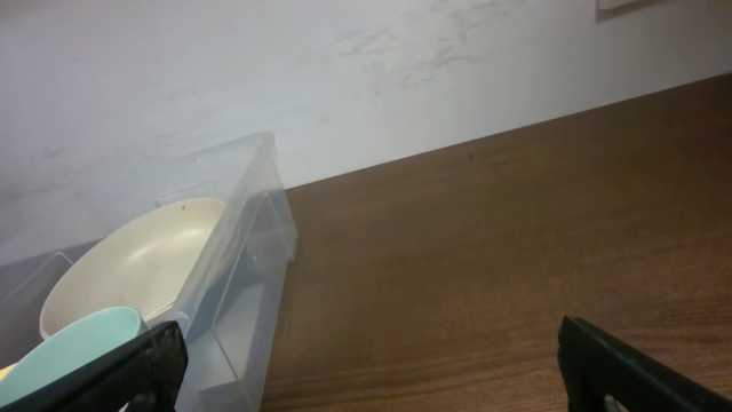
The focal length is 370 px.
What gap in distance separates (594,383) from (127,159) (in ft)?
2.323

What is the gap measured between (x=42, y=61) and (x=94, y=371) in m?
0.682

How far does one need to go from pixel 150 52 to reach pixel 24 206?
1.290ft

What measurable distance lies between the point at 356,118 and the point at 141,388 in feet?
1.775

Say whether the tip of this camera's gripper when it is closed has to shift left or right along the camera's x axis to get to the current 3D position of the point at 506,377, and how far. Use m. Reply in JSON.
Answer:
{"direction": "right", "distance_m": 0.099}

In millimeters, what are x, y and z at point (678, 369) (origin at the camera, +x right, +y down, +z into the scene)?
(194, 101, 226)

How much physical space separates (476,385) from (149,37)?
0.596 metres

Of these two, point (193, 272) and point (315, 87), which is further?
point (315, 87)

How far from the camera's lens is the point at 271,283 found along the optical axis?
37.4 cm

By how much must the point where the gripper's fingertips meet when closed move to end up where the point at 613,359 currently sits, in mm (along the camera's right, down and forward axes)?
(50, -4, -22)

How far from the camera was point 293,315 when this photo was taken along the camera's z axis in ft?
1.202

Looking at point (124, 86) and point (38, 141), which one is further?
point (38, 141)

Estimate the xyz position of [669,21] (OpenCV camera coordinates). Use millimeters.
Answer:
(436, -260, 522)

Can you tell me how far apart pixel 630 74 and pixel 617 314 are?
0.457 m

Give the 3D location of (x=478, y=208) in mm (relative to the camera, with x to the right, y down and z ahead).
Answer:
(136, 5, 434)

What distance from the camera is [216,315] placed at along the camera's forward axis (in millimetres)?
237

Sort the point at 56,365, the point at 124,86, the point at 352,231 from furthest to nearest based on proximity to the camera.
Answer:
1. the point at 124,86
2. the point at 352,231
3. the point at 56,365

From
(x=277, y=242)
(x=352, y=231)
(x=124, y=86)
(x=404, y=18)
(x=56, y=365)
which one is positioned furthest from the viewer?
(x=124, y=86)

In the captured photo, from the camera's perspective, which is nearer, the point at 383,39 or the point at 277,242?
the point at 277,242

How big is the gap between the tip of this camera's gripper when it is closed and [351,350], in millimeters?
231

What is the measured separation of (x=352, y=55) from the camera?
1.779ft

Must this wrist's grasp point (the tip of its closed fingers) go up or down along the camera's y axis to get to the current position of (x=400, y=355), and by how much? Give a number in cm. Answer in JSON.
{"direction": "down", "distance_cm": 8.4}

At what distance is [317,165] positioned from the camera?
2.056 ft

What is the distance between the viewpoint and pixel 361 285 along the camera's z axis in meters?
0.377

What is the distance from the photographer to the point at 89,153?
2.013ft

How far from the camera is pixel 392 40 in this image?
533 millimetres

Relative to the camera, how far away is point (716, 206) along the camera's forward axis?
333mm
